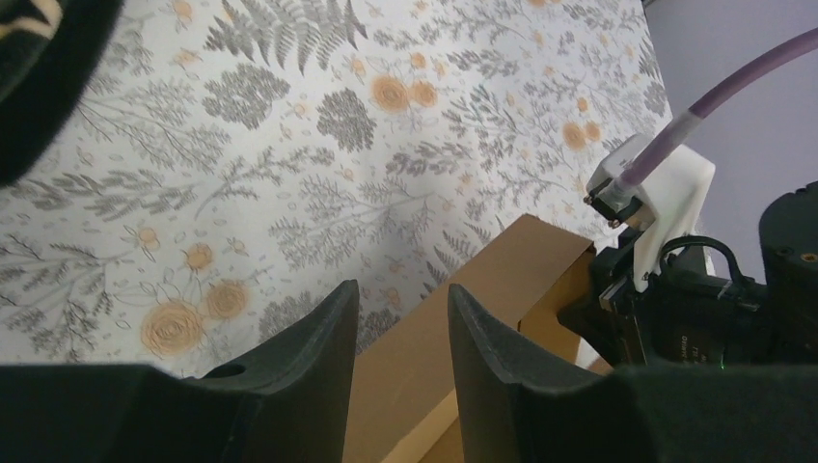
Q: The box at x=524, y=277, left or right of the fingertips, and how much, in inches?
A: 3.1 in to the right
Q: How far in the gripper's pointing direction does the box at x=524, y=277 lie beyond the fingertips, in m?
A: About 0.076 m
